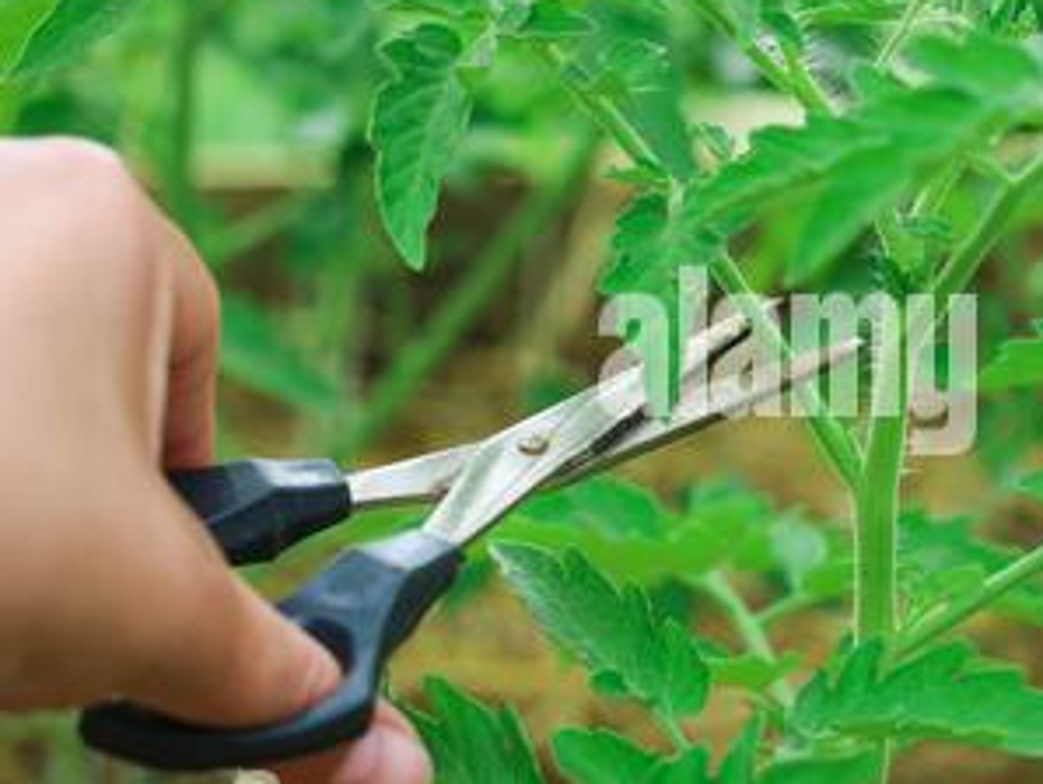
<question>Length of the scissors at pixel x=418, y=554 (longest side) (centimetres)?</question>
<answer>16.5 cm.</answer>
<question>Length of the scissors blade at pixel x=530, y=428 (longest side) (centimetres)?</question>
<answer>8.8 cm.</answer>
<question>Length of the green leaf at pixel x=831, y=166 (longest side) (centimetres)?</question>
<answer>8.2 cm.</answer>
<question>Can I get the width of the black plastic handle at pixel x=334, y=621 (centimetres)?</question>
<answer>2.8 cm.</answer>
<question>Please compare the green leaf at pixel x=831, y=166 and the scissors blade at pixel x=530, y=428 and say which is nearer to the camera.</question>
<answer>The green leaf.</answer>
